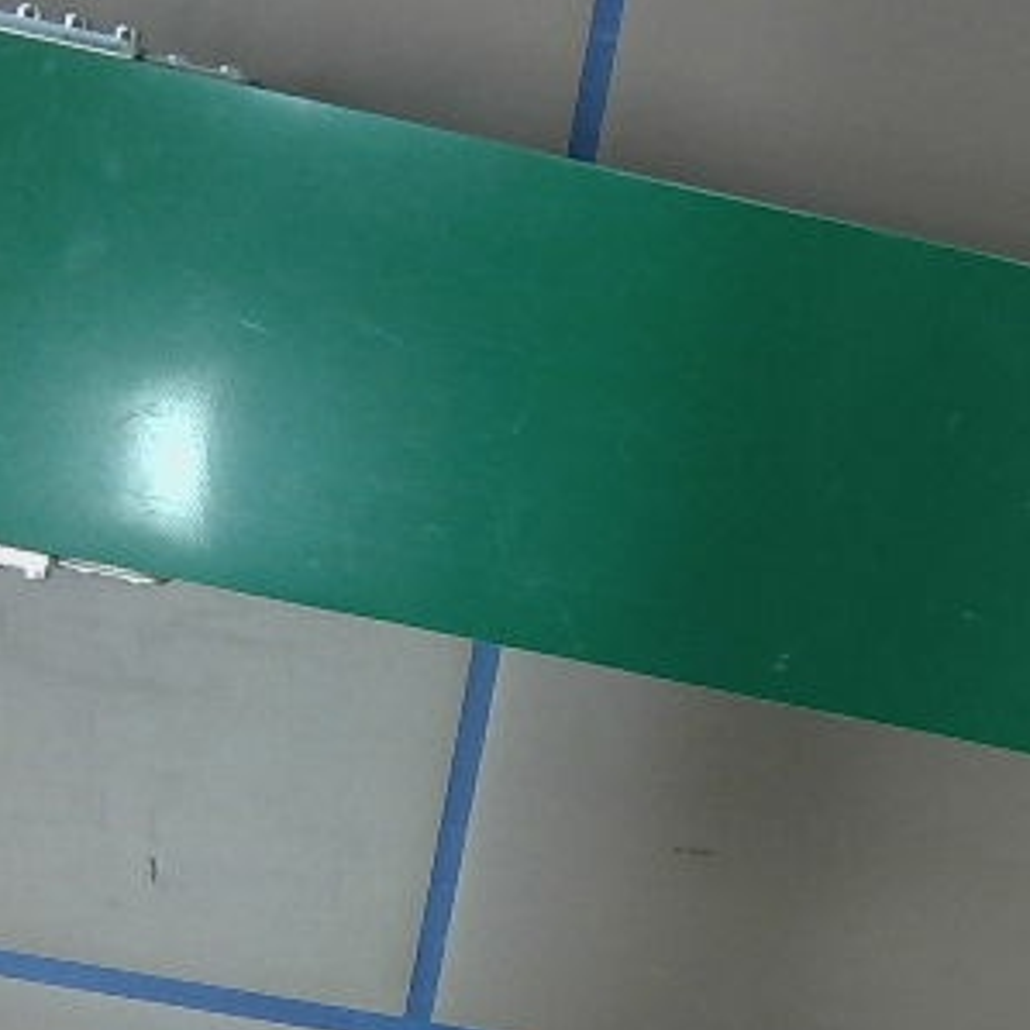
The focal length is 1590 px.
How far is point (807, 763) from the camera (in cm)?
57.7
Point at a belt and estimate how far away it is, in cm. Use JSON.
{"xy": [756, 463], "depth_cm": 48.9}
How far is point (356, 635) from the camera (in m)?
0.565
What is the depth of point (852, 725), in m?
0.575
